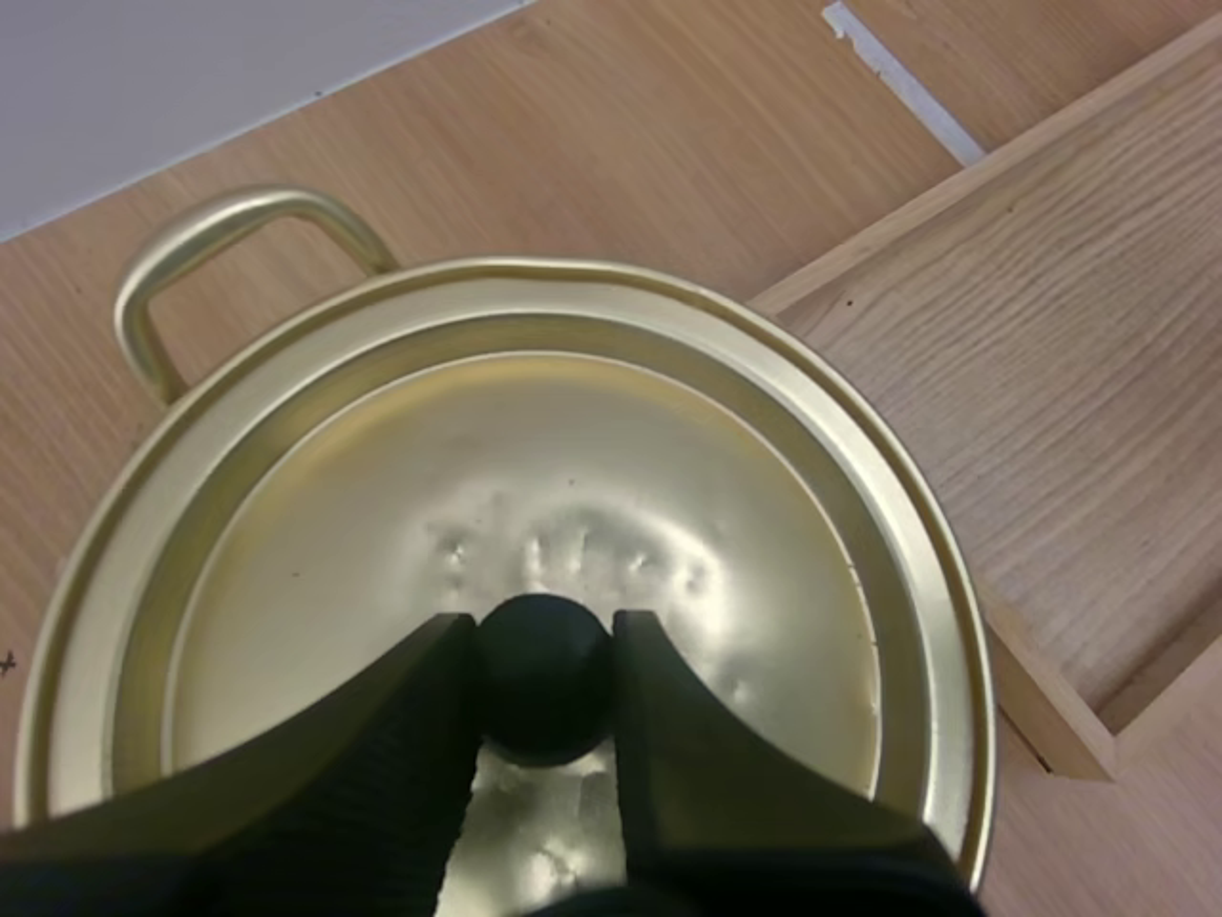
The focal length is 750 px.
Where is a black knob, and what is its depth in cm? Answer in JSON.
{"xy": [545, 673], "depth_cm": 11.3}
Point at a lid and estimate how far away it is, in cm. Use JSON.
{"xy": [631, 440], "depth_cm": 15.0}
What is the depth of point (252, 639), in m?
0.13
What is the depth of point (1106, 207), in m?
0.26
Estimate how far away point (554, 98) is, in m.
0.26
